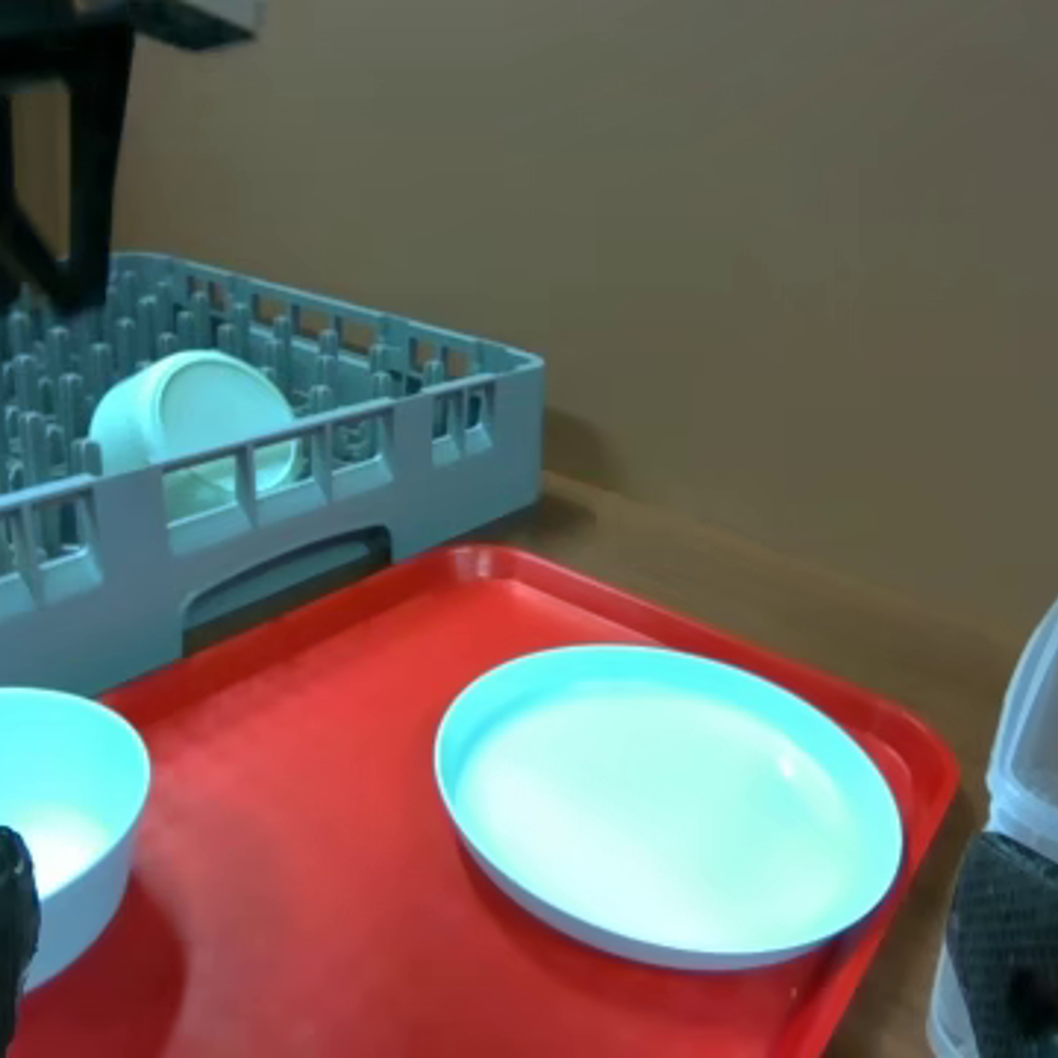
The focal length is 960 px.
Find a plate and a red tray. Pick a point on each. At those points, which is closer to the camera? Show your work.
Plate: pixel (674, 812), depth ~ 38.5 cm
Red tray: pixel (315, 936), depth ~ 31.8 cm
Compare the depths: 31.8 < 38.5
Closer to the camera: red tray
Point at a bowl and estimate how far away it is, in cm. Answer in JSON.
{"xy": [22, 759], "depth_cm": 34.4}
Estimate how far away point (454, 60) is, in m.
0.702
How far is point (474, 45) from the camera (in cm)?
68.9
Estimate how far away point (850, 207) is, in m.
0.566
